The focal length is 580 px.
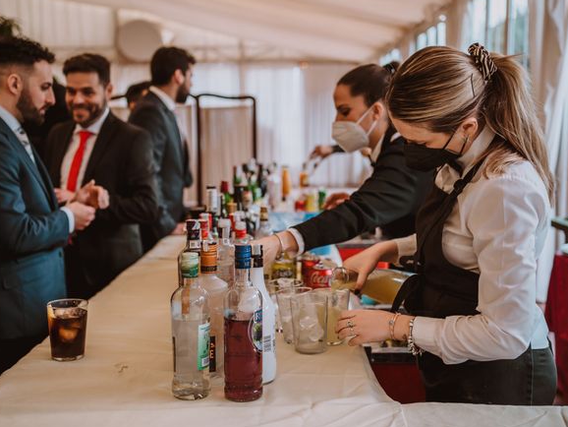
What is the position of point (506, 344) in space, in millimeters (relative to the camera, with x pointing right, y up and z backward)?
(450, -265, -1172)

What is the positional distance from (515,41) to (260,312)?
4836mm

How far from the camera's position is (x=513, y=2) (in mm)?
4837

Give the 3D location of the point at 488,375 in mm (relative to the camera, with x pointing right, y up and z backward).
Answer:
(479, -378, -1356)

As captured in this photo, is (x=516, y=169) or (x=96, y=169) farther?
(x=96, y=169)

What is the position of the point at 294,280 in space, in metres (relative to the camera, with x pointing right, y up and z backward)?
(0.03, -0.19, -1.61)

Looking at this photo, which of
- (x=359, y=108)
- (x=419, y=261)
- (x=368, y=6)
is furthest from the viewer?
(x=368, y=6)

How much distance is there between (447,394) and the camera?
1415 mm

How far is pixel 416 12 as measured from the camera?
620 centimetres

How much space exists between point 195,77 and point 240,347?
10.3 meters

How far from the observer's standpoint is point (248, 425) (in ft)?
3.50

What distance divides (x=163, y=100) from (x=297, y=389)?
301cm

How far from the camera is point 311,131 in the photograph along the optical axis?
11115 millimetres

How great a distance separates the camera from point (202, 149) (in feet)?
24.9

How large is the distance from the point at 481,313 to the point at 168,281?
1.30 m

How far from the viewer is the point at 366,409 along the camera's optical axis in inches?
44.8

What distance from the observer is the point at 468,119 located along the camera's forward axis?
1.28 m

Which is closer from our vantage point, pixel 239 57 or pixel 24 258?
pixel 24 258

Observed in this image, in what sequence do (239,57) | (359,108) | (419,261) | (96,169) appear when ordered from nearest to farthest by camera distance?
(419,261) → (359,108) → (96,169) → (239,57)

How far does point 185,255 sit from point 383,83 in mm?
1470

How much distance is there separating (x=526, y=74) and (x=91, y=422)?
117cm

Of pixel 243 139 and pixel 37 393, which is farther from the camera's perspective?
pixel 243 139

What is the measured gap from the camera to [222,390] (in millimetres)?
1207
